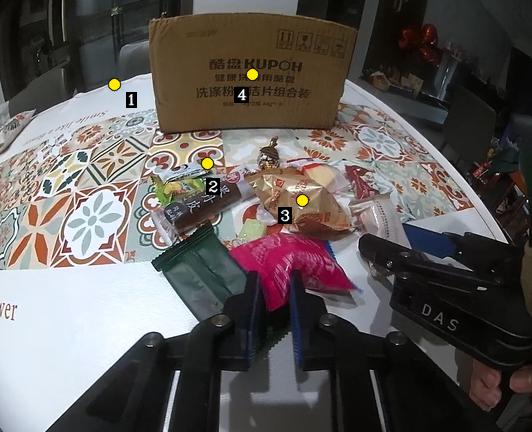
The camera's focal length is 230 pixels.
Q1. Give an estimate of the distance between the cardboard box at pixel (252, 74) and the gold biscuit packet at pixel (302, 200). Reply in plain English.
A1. The vector from the cardboard box at pixel (252, 74) to the gold biscuit packet at pixel (302, 200) has a length of 6.5 inches.

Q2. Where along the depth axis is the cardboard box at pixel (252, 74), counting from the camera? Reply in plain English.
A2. The cardboard box at pixel (252, 74) lies at roughly 8.5 inches from the camera.

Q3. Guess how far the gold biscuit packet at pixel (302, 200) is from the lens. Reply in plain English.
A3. The camera's distance to the gold biscuit packet at pixel (302, 200) comes out to 6.0 inches.

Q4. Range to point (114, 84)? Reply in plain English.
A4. The photo places point (114, 84) at a depth of 17.7 inches.

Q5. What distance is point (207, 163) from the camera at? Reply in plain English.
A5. In camera coordinates, point (207, 163) has a depth of 9.0 inches.

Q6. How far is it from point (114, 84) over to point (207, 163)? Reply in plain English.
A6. The estimated distance from point (207, 163) to point (114, 84) is 20.7 inches.

